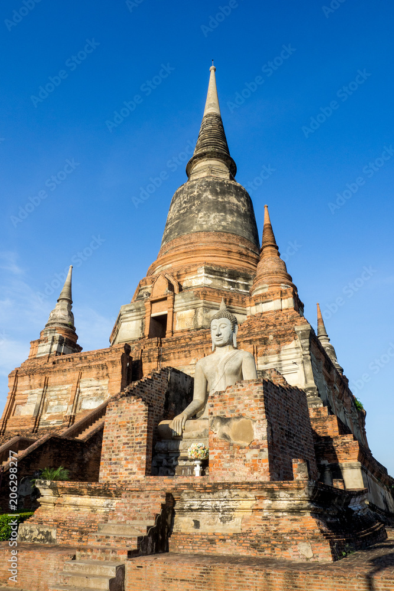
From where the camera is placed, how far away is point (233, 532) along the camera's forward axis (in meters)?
5.85

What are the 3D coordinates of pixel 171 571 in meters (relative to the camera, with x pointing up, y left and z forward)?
(-3.27, 0.31, 4.99)

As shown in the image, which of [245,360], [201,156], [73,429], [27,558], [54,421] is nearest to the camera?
[27,558]

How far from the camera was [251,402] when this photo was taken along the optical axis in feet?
23.6

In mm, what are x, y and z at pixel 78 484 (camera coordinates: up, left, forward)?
(-3264, 2037, 7273)

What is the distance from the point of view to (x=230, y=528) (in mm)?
5902

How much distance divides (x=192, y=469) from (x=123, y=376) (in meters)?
8.71

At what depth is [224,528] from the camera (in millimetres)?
5945

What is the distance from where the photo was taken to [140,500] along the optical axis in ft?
21.3

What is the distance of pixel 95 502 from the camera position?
700cm

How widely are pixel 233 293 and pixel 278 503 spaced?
46.5 ft

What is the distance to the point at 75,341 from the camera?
23375 mm

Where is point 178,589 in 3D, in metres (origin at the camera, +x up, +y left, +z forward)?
(-3.37, 0.21, 4.84)

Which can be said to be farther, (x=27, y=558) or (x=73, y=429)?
(x=73, y=429)

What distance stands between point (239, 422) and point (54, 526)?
137 inches

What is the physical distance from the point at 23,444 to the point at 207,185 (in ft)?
57.2

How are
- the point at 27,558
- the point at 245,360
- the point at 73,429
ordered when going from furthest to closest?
the point at 73,429, the point at 245,360, the point at 27,558

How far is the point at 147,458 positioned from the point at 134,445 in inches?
13.8

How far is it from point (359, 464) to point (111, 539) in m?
6.75

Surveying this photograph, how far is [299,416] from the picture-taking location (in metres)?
8.77

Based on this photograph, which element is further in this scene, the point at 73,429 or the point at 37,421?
the point at 37,421

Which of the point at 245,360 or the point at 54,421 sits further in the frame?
the point at 54,421

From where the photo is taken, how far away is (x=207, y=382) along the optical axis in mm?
9594
